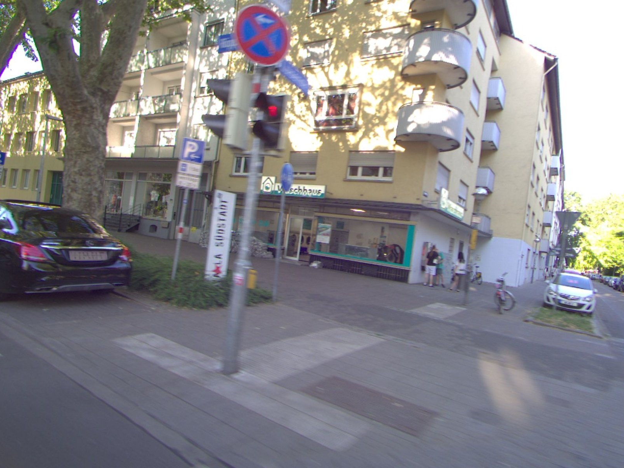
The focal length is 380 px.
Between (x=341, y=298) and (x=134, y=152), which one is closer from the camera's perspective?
(x=341, y=298)

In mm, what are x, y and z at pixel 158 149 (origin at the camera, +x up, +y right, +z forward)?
(5139, -9680, 25379)

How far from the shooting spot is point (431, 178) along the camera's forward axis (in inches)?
655

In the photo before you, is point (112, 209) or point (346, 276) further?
point (112, 209)

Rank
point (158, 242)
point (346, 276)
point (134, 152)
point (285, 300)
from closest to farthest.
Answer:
1. point (285, 300)
2. point (346, 276)
3. point (158, 242)
4. point (134, 152)

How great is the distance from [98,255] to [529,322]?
1022 centimetres

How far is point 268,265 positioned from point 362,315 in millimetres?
9159

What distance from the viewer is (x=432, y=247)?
16.6 meters

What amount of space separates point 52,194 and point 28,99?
10196mm

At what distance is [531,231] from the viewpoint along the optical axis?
28330mm

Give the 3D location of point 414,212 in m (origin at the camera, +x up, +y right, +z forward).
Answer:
(0.84, 4.28, 15.76)

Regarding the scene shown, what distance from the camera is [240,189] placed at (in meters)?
21.8

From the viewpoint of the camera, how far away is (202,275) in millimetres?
7371

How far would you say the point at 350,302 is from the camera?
31.7ft

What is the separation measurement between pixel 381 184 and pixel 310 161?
4.21 m

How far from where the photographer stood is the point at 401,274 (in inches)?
626

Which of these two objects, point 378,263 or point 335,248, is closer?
point 378,263

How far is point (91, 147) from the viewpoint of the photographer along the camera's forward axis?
9366 millimetres

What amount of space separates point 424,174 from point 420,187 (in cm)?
52

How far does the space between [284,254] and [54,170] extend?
25609 millimetres

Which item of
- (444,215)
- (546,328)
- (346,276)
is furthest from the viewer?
(444,215)

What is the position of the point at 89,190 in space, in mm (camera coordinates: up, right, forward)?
(962, -5188, 9425)

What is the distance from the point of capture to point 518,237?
78.4ft
